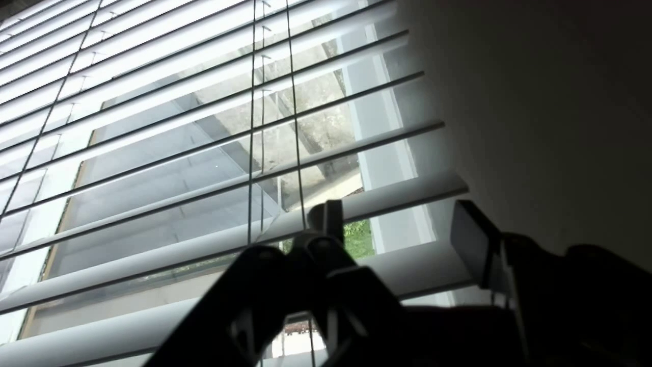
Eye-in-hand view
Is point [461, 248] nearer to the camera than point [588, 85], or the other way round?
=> point [461, 248]
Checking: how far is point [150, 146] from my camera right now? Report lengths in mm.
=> 343
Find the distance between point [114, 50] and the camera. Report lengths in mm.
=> 438
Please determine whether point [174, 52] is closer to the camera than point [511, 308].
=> No.
